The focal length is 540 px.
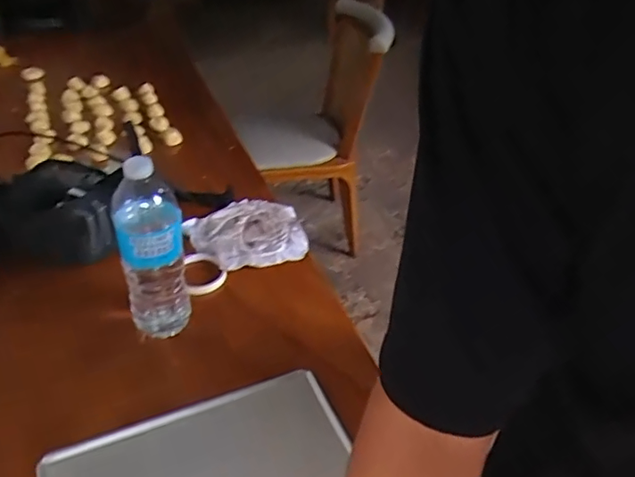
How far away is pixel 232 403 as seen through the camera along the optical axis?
651 mm

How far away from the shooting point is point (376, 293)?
2.035 metres

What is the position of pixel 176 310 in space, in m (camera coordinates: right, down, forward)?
(-0.194, 0.098, 0.724)

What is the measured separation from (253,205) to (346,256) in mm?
1202

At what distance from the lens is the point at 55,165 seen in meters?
0.895

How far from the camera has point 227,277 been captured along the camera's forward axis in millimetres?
830

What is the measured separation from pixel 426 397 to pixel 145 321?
508mm

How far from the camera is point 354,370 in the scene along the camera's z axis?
70.8cm

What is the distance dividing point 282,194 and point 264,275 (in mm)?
1607

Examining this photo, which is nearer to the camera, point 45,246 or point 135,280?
point 135,280

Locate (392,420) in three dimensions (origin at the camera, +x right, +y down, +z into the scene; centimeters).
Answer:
(4.5, 11.0, 33.1)

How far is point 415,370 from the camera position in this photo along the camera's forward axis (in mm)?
314

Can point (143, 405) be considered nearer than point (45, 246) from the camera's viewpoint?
Yes

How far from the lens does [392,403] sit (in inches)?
12.98

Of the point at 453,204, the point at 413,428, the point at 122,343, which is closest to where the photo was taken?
the point at 453,204

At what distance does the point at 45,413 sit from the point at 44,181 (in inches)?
17.88

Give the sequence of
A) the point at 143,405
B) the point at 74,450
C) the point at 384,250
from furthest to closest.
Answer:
1. the point at 384,250
2. the point at 143,405
3. the point at 74,450

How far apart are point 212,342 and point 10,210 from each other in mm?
387

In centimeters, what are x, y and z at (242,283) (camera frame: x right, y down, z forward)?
(-11.7, 7.0, 82.8)

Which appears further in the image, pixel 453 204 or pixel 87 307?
pixel 87 307

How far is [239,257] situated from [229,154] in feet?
2.377

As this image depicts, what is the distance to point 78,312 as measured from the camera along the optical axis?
0.784 meters

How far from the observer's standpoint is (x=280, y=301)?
2.628 ft
